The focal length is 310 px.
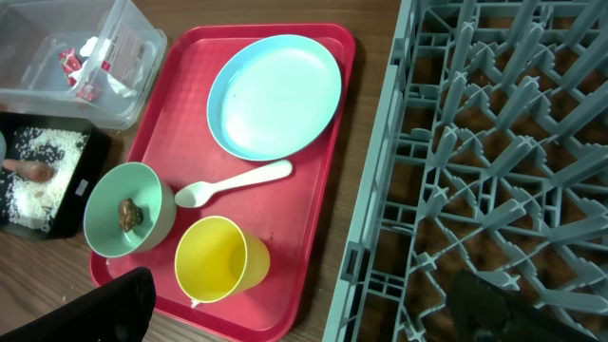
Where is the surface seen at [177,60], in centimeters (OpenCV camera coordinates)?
(-19.8, -17.7, 49.2)

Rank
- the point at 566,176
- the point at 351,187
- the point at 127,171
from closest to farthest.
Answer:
the point at 566,176 < the point at 351,187 < the point at 127,171

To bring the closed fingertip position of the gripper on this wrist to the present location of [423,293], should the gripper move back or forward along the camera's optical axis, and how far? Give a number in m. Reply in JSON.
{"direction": "forward", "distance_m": 0.200}

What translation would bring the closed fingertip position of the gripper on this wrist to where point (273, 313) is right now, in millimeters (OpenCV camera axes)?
(-30, 119, 236)

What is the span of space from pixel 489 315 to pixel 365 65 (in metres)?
0.366

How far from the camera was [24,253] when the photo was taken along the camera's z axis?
46.5cm

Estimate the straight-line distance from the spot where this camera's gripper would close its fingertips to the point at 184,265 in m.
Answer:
0.238

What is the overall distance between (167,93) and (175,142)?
0.301ft

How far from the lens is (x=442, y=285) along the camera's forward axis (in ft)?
0.965

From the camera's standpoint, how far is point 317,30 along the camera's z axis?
0.424 meters

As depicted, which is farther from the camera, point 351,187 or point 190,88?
point 190,88

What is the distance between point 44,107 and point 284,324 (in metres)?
0.484

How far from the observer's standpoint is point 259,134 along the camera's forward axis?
0.405 m

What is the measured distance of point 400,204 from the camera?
31.5 cm

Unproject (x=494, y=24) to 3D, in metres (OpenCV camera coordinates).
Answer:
(0.227, -0.171, 0.358)

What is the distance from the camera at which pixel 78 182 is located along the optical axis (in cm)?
43.8

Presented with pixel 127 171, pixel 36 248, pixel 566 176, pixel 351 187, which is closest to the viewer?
pixel 566 176

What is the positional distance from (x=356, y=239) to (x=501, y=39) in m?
0.292

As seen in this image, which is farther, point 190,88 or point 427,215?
point 190,88

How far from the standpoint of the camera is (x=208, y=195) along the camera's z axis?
1.272ft

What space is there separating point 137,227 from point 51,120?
266 mm

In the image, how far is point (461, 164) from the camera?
31.7cm

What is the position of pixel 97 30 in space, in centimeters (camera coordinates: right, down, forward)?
(-37.6, -25.8, 56.4)

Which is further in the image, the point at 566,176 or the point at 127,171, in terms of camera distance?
the point at 127,171

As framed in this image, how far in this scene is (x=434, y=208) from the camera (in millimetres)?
279

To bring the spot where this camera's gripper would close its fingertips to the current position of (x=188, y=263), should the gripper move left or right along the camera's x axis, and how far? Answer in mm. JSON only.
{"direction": "left", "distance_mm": 110}

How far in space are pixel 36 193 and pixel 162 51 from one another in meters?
0.308
